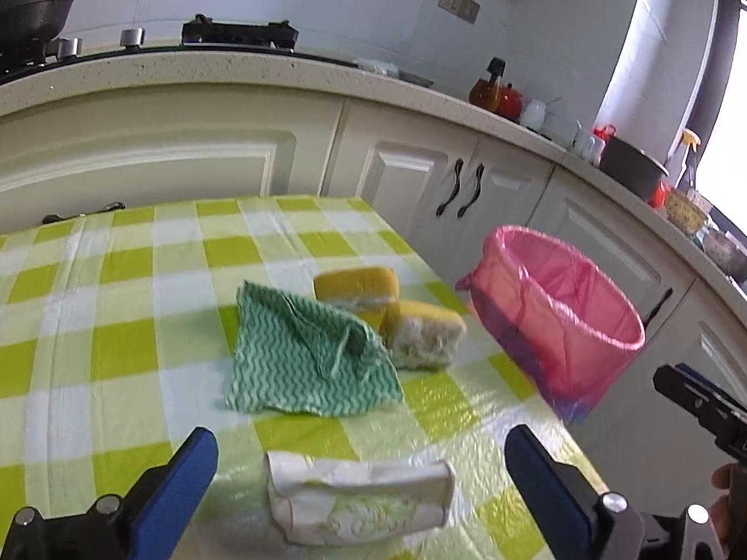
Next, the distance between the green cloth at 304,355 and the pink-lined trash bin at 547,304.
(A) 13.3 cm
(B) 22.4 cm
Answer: (B) 22.4 cm
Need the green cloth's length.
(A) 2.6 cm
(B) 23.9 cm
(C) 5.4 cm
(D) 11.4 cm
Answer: (D) 11.4 cm
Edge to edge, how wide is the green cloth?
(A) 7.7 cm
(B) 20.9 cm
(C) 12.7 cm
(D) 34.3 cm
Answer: (A) 7.7 cm
